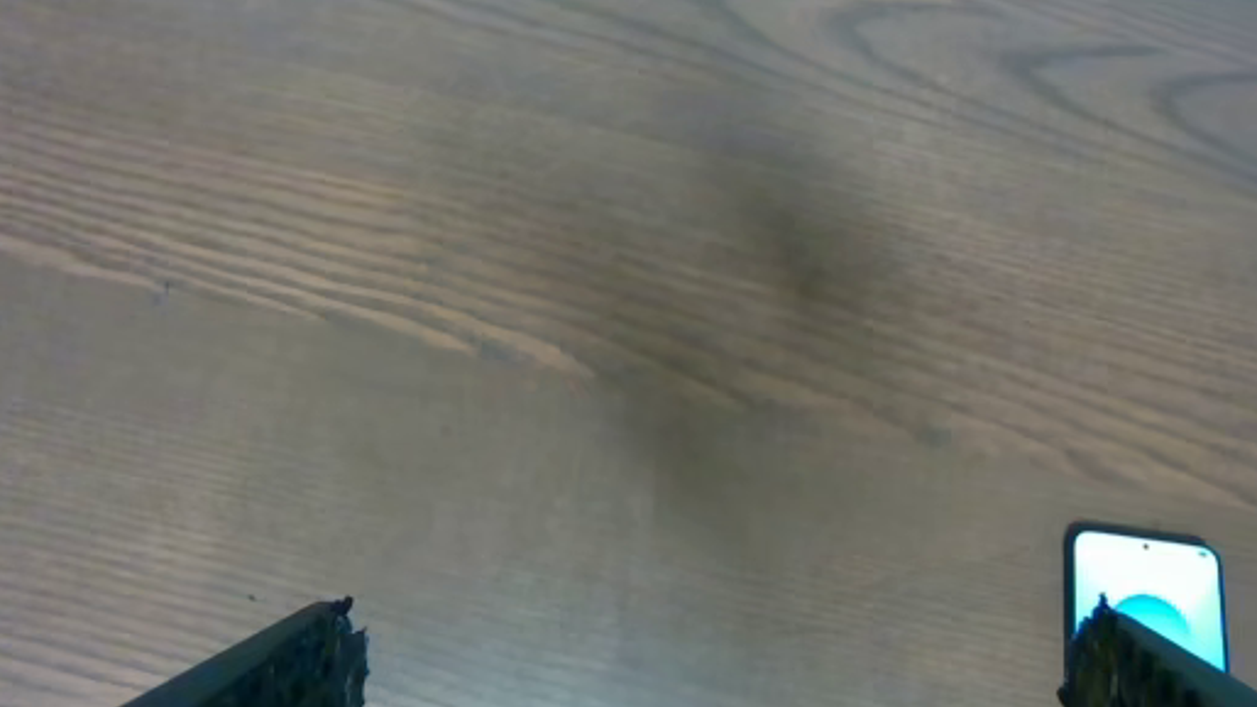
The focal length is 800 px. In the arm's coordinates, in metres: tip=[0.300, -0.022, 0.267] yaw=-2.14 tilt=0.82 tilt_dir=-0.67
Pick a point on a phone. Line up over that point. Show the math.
Phone: pixel (1153, 568)
Spot straight below the gripper: (647, 661)
Gap right in the picture: about 0.239 m
Gap up in the picture: about 0.044 m
Picture right, in the arm's axes = (cos(yaw), sin(yaw)) = (cos(-2.14), sin(-2.14)) = (-0.539, -0.842)
Picture up, in the arm's axes = (-sin(yaw), cos(yaw)) = (0.842, -0.539)
Move = gap right * picture right + gap up * picture up = 0.239 * (-0.539, -0.842) + 0.044 * (0.842, -0.539) = (-0.092, -0.225) m
Target = tip + move = (0.300, -0.022) + (-0.092, -0.225) = (0.208, -0.247) m
Length of the move = sqrt((-0.092)^2 + (-0.225)^2) = 0.243 m
Lined up before the move (within 0.02 m)? 0.243 >= 0.02, so no
